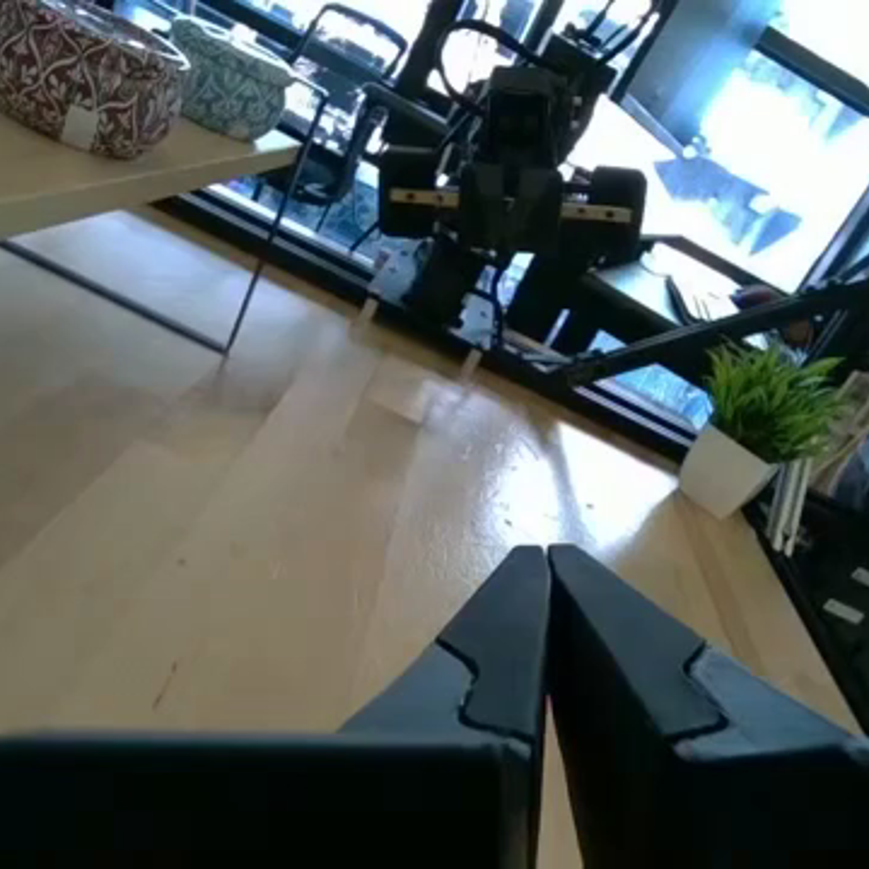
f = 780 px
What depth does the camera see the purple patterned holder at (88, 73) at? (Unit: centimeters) Estimated at 24.5 centimeters.
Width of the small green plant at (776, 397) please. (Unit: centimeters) That'd be about 10.8 centimeters.
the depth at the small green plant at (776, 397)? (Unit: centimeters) It's about 66.1 centimeters away.
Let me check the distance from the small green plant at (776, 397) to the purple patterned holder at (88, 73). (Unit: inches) Estimated: 22.4 inches.
